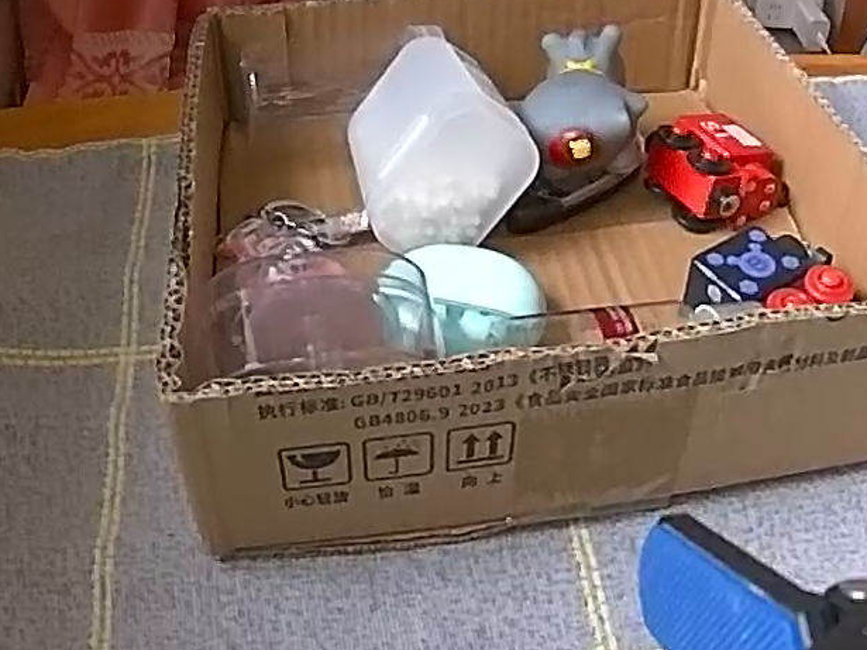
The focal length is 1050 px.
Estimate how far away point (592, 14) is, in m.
0.479
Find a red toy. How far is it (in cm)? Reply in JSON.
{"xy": [706, 171], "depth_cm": 39.2}
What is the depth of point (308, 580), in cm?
32.0
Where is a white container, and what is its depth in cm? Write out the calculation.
Location: (440, 151)
Edge pixels: (369, 226), (492, 88)
Size in pixels = sqrt((492 - 369)^2 + (226 - 88)^2) = 185 px
True size: about 6.8 cm
Distance = focal length * true size / size in pixels = 1050 * 6.8 / 185 = 38.6 cm
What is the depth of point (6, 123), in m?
0.545
